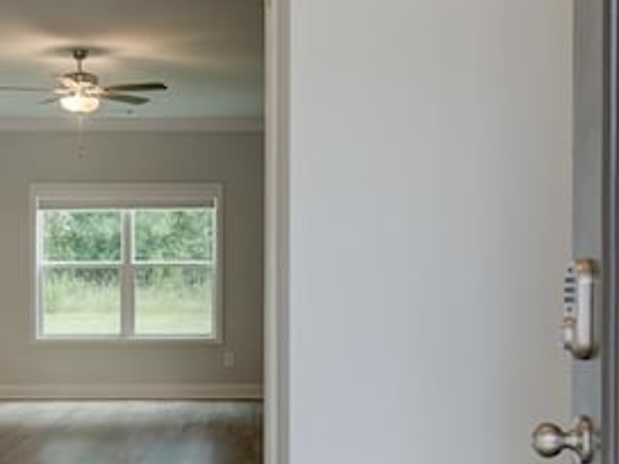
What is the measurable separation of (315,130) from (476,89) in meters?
0.32

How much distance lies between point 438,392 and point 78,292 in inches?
282

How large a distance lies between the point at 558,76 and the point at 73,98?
441 centimetres

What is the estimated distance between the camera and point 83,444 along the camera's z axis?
5902mm

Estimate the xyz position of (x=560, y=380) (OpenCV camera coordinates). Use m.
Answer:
(0.49, 0.29, 1.79)

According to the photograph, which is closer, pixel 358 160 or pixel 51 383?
pixel 358 160

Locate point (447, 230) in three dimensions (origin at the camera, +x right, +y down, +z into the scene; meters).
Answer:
(0.26, 0.00, 1.78)

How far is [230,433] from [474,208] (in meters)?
4.97

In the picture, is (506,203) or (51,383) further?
(51,383)

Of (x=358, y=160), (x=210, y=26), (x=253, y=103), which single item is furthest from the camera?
(x=253, y=103)

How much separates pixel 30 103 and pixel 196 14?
305 centimetres

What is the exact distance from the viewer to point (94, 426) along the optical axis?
6693 millimetres

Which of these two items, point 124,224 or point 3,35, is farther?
point 124,224

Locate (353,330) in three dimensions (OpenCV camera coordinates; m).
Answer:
(0.08, 0.19, 1.75)

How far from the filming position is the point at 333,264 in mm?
1757

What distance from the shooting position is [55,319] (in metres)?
8.42

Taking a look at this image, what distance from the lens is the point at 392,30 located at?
1.79 meters

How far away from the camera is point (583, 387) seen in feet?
3.41

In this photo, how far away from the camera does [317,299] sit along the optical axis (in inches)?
69.0

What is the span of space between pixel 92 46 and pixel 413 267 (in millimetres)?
4589

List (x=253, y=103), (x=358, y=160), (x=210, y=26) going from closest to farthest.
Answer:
1. (x=358, y=160)
2. (x=210, y=26)
3. (x=253, y=103)

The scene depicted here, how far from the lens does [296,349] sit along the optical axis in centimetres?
175

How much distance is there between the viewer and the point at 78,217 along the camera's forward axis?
27.8 ft
